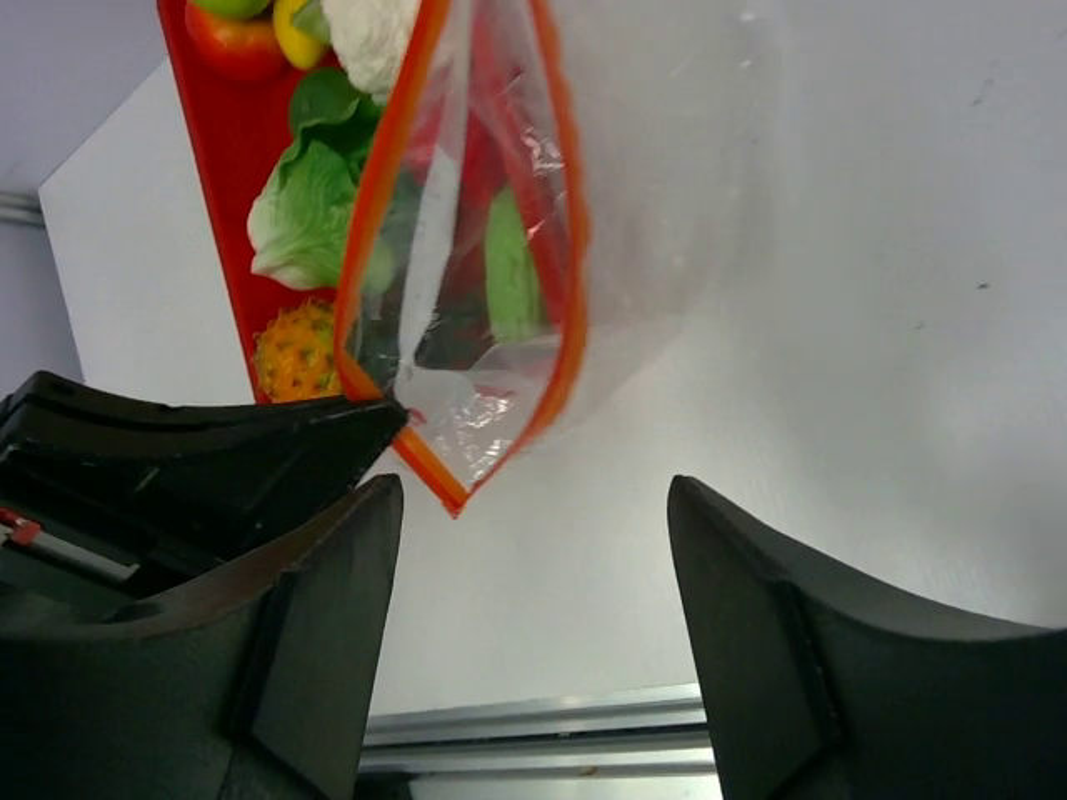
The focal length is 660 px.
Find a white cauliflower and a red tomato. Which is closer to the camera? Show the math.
White cauliflower: pixel (369, 29), depth ≈ 43.4 cm
Red tomato: pixel (239, 49), depth ≈ 53.7 cm
Compare the depths: 43.4 < 53.7
Closer to the camera: white cauliflower
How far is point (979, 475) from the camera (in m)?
0.360
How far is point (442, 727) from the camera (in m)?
0.567
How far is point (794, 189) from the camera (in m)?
0.395
